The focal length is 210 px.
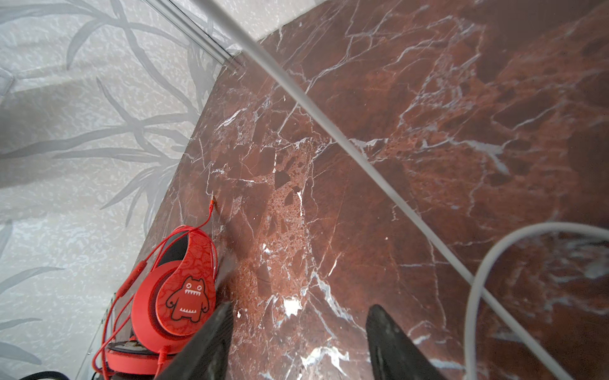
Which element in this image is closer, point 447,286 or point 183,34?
point 447,286

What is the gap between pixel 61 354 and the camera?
57.5cm

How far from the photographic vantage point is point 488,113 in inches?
5.32

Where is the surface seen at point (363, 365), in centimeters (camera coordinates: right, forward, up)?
(4.3, 13.7, -10.5)

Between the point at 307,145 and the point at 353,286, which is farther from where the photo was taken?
the point at 307,145

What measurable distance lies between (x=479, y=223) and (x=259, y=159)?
25.2 centimetres

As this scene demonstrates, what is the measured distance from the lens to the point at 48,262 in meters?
0.524

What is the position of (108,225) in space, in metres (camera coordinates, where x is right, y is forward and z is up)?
(-0.509, 0.582, -0.086)

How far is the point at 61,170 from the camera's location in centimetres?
50.7

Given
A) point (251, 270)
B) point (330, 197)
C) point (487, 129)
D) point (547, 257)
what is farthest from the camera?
point (251, 270)

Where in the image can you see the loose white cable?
[346, 142]

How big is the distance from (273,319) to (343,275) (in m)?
0.082

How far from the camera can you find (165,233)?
484 mm

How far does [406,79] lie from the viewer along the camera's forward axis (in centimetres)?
18.4

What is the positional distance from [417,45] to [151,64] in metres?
0.652

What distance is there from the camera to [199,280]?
23.7 cm

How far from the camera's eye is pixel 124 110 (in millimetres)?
555

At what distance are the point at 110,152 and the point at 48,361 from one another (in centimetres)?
54.0
